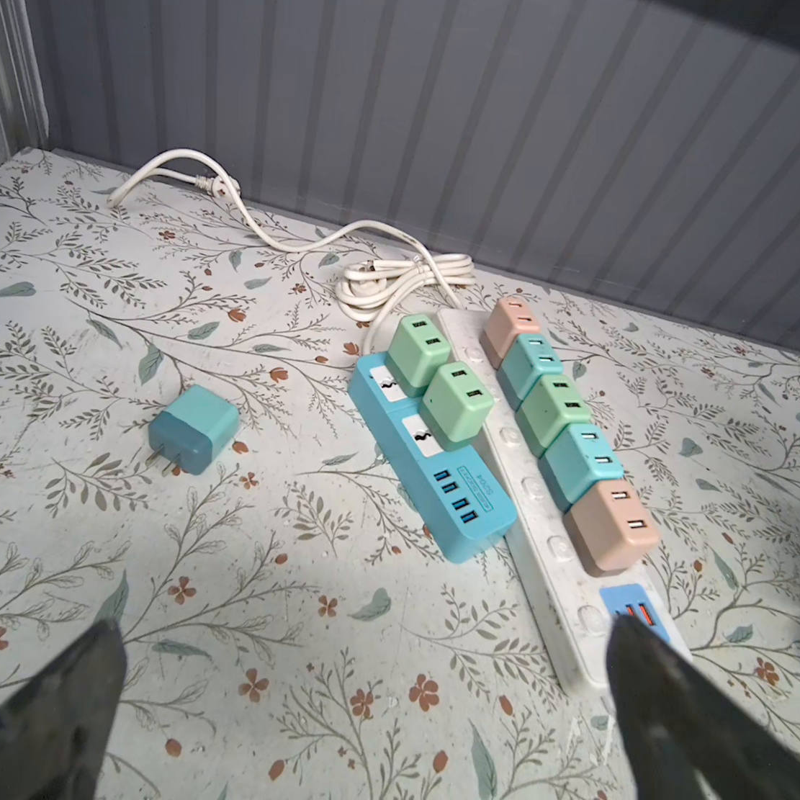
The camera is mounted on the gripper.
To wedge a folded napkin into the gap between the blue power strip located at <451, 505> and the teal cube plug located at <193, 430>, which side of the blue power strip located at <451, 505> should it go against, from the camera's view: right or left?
left

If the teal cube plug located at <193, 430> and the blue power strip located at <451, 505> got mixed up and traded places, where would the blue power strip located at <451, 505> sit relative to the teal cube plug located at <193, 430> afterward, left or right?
left

